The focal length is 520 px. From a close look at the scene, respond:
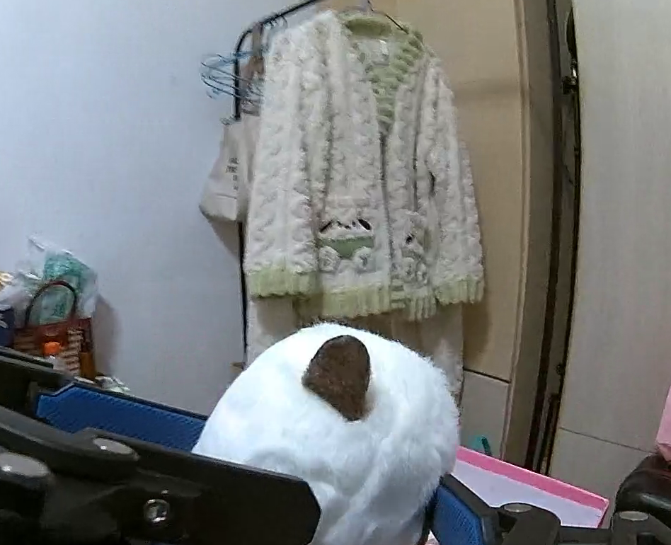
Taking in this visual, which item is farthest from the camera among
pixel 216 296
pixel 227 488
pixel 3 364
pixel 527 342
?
pixel 216 296

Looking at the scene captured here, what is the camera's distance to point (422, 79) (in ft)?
3.742

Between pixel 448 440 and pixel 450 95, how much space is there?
1161 millimetres

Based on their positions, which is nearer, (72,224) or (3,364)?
(3,364)

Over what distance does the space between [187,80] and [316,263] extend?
82.2cm

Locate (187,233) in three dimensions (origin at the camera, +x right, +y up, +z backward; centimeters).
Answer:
(-43.0, 12.1, -151.4)

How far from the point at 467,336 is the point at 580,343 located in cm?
35.9

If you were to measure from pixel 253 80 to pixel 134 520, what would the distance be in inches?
59.63

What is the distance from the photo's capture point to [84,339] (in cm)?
117.3

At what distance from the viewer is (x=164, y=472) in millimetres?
82

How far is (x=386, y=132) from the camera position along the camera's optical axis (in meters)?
1.094

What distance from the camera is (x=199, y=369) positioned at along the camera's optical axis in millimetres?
1572

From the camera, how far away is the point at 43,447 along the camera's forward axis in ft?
0.216

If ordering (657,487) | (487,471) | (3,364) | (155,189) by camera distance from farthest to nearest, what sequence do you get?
(155,189), (657,487), (487,471), (3,364)

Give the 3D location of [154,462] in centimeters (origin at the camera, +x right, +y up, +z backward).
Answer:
(-3.1, -3.1, -8.1)

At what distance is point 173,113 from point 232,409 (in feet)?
4.825

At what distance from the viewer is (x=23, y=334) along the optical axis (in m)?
1.105

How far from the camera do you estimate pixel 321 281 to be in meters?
1.017

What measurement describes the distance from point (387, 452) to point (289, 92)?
943 millimetres

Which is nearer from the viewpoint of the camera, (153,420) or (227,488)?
(227,488)

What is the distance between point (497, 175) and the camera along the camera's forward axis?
1.232m

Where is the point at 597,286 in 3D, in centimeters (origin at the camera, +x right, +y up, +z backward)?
(53.3, -1.0, -98.5)

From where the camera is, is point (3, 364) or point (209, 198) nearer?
point (3, 364)
